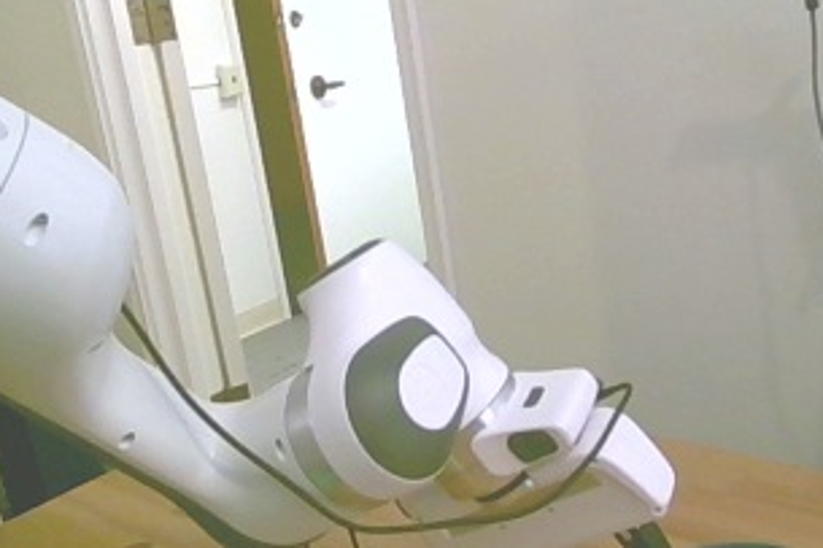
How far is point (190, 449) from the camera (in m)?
0.624
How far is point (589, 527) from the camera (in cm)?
71.2
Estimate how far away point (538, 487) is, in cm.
71.4
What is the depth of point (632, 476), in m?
0.671
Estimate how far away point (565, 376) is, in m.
0.706
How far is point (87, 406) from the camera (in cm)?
56.3
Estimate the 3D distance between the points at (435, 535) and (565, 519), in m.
0.109
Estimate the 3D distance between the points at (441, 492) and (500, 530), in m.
0.049
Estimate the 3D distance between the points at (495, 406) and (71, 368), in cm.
27.2
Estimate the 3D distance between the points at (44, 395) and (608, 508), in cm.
35.6
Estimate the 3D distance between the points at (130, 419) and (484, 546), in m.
0.283
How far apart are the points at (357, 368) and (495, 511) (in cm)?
20.0
